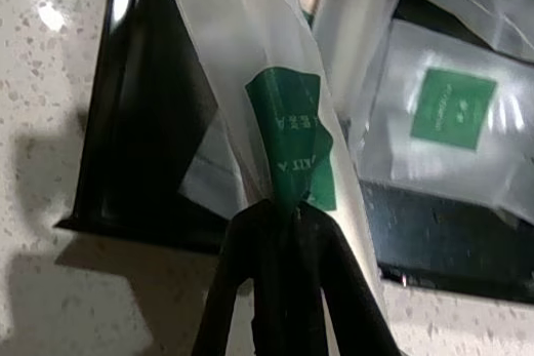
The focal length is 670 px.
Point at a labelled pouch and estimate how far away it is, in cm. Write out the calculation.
Location: (457, 112)
Endpoints: (455, 199), (503, 56)
Size in pixels = sqrt((503 - 455)^2 + (199 - 56)^2) = 151 px
Real size ≈ 6.0 cm
Depth = focal length * real size / size in pixels = 670 * 6.0 / 151 = 26.6 cm
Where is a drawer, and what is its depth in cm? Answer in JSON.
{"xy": [145, 86], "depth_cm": 28.7}
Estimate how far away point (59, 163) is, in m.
0.297
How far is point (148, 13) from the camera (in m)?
0.285
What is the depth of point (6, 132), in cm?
29.7
